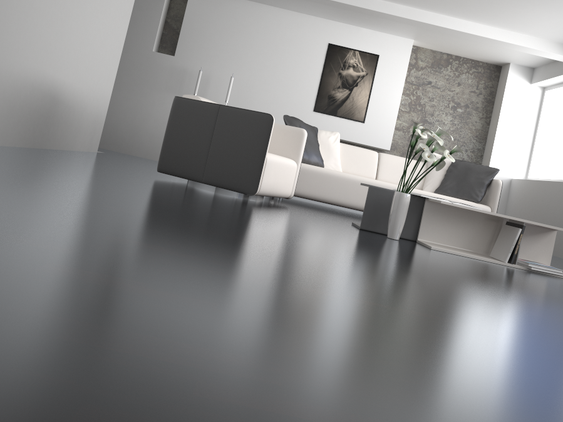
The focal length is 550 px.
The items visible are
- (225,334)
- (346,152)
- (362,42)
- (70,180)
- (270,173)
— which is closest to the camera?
(225,334)

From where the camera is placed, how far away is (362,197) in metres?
5.34

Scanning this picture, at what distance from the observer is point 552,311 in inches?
82.1

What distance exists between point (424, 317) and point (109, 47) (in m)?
5.15

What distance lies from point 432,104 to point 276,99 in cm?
233

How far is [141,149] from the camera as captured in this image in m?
7.65

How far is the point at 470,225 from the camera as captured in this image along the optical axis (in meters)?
3.85

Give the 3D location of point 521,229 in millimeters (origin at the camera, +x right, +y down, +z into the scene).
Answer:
(1556, 118, 3589)

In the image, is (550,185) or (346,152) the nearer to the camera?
(346,152)

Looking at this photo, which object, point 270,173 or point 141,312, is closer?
point 141,312

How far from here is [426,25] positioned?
640cm

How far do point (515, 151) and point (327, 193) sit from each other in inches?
153

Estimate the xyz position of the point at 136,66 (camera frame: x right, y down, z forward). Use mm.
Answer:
(-2031, -2007, 7539)

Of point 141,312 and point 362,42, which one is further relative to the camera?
point 362,42

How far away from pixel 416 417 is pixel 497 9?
592 centimetres

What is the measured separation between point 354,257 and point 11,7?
2872mm

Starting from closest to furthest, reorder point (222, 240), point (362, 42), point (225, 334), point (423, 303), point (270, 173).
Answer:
point (225, 334) → point (423, 303) → point (222, 240) → point (270, 173) → point (362, 42)

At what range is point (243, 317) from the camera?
1.10 meters

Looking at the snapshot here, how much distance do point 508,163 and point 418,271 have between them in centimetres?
617

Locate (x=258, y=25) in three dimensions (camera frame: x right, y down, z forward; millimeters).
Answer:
(-331, -2616, 7545)

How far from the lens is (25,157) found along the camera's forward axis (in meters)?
3.49

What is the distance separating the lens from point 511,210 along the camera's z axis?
7.69 m

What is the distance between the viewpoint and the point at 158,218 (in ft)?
7.08
